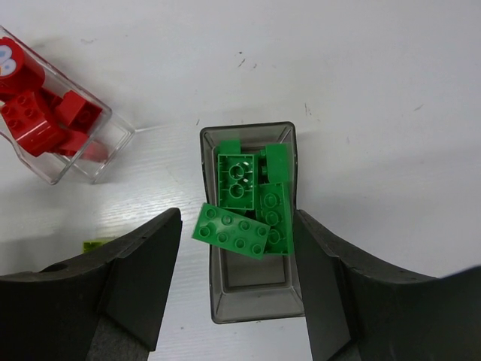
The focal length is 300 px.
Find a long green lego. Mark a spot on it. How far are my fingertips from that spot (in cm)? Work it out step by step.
Where the fingertips would meet: pixel (235, 216), depth ≈ 14.9 cm
Long green lego: pixel (229, 231), depth ≈ 25.1 cm
Ahead = object depth − fingertip depth = 25.1 − 14.9 = 10.2 cm
Right of the fingertips ≈ -0.9 cm
Down from the fingertips ≈ 2.6 cm
Straight-line distance = √(ahead² + right² + down²) = √(10.2² + (-0.9)² + 2.6²) = 10.6 cm
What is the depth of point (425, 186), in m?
0.311
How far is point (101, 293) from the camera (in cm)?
7.1
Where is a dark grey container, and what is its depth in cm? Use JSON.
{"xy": [251, 289], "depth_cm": 29.5}
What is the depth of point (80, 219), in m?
0.300
